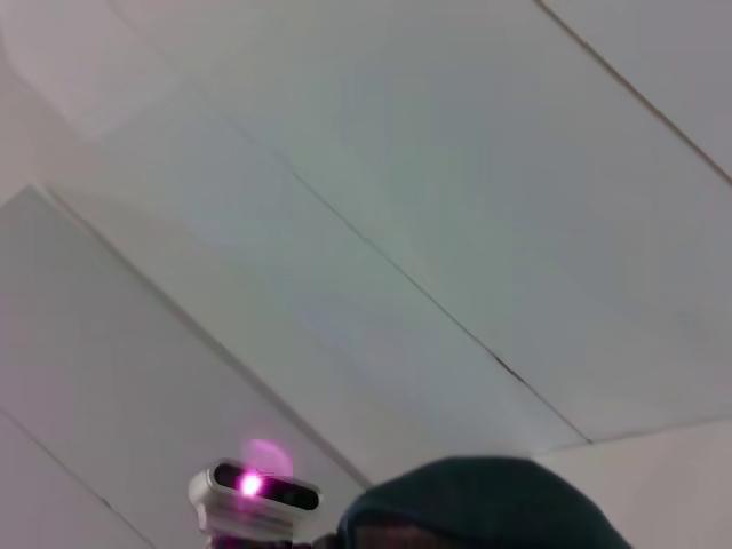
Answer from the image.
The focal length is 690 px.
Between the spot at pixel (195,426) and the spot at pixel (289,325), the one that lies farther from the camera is the spot at pixel (195,426).
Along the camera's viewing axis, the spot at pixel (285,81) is 632 mm out.
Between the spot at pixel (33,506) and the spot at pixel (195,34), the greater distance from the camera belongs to the spot at pixel (33,506).
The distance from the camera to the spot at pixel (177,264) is 1241 mm.
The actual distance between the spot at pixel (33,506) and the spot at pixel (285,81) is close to 1096 mm.
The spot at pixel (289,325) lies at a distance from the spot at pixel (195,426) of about 475 mm.
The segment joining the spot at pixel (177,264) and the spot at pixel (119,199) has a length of 148 mm.
